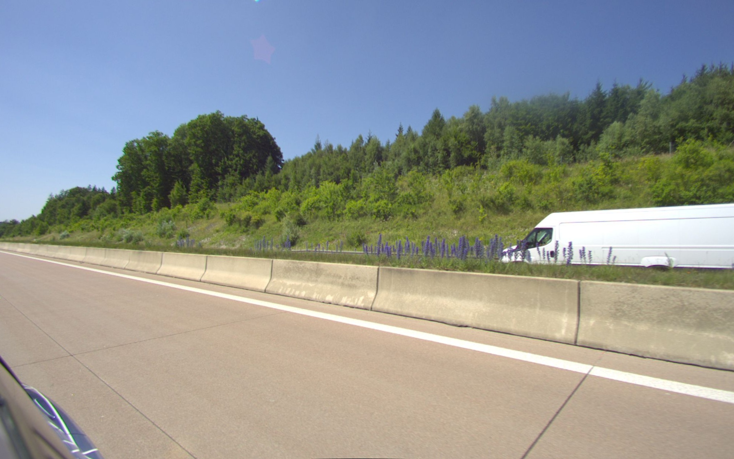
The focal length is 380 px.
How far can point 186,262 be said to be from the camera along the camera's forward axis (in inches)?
509

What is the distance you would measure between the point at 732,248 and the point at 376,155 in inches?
2738

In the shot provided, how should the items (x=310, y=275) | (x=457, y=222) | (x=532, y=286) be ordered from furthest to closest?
(x=457, y=222), (x=310, y=275), (x=532, y=286)

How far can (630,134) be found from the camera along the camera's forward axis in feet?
155

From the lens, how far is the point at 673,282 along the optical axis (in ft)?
15.3

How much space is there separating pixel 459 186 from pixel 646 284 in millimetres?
41410

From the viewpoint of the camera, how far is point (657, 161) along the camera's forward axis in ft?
100

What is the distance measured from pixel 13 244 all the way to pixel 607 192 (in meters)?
58.1

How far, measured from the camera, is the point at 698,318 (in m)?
4.33

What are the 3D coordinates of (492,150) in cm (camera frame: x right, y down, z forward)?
(2120, -1217, 6135)

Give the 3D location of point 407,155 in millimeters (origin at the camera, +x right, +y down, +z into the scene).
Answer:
(8732, -13423, 72187)

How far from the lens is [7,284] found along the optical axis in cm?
1206

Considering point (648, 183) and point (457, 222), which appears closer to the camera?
point (648, 183)

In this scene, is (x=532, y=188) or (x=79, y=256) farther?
(x=532, y=188)

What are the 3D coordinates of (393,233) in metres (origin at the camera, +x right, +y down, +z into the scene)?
(3.31, 0.54, 39.52)

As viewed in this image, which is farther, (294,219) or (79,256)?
(294,219)

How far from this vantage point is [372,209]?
1795 inches

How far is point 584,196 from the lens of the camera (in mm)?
31110

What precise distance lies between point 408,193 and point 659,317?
4807cm

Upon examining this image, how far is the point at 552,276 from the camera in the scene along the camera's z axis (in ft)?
17.5

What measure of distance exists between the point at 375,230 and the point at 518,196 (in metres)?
15.2

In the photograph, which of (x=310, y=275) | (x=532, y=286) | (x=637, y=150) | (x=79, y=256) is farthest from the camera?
(x=637, y=150)

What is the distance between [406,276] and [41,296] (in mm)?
9125
